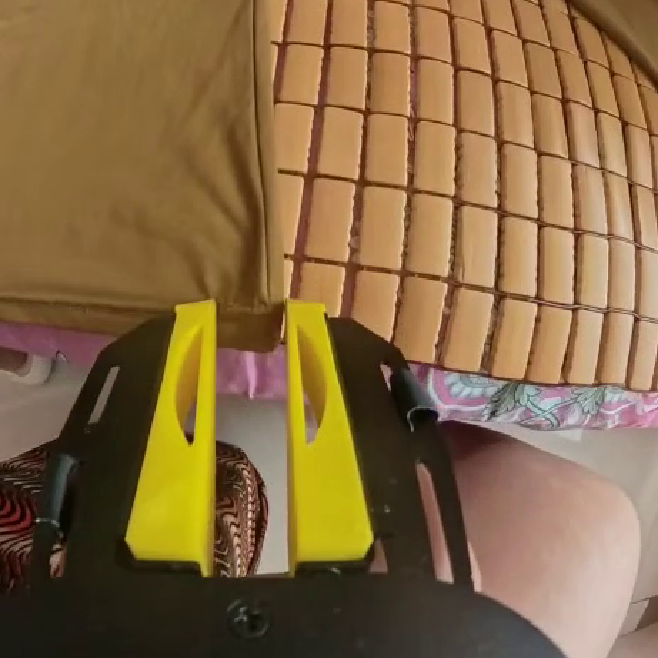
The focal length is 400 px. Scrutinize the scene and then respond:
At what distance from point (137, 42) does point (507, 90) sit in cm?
20.6

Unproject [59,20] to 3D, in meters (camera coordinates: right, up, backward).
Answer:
(-0.157, 0.192, -0.162)

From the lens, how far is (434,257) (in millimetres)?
183

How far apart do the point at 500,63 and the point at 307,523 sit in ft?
0.794

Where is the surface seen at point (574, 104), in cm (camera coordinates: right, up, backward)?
(15.0, 12.4, -19.3)

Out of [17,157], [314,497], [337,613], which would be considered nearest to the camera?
[337,613]

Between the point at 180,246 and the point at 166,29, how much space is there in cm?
12.9

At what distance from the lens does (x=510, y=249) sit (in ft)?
0.617

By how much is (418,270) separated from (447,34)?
0.452 feet

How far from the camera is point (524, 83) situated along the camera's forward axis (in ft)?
0.627

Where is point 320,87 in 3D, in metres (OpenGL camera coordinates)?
(0.000, 0.121, -0.182)

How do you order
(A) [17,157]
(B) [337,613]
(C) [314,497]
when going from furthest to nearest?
(A) [17,157], (C) [314,497], (B) [337,613]

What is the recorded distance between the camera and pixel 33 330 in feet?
0.607

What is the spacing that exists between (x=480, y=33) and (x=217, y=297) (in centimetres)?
21.0

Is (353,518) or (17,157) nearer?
(353,518)

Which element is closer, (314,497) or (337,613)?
(337,613)

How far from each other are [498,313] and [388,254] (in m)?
0.062

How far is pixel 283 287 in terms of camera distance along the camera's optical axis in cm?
17.5

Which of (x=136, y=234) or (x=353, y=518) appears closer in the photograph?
(x=353, y=518)

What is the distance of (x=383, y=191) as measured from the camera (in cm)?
18.0

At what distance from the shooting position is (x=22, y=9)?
15.9cm

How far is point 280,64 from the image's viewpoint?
18.0 cm

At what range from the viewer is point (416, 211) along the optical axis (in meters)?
0.183
